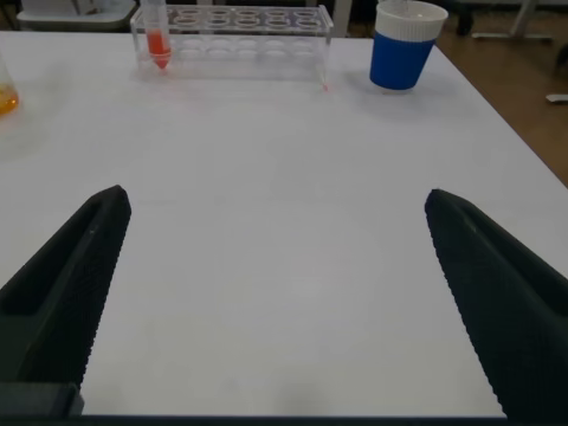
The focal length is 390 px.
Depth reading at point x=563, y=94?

225.4 cm

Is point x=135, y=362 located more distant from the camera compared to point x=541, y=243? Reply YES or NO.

NO

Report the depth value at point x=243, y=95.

47.9 cm

